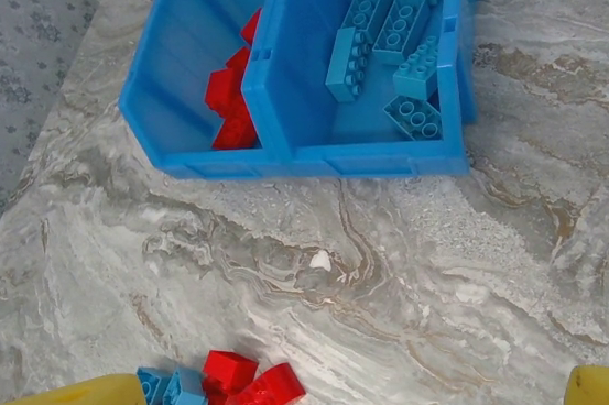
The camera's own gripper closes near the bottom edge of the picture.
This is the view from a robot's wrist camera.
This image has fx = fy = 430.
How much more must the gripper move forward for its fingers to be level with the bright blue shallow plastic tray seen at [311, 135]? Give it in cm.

31.5 cm

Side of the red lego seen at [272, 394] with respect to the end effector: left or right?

left

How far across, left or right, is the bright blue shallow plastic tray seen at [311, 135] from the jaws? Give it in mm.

35 mm to the left

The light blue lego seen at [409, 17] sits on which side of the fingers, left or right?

right

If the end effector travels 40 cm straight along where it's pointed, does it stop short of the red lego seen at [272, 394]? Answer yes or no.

no

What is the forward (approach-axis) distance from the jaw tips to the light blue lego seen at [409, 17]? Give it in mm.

378 mm

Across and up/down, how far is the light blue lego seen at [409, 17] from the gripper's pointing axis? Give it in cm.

5.5 cm to the right and 7.9 cm up

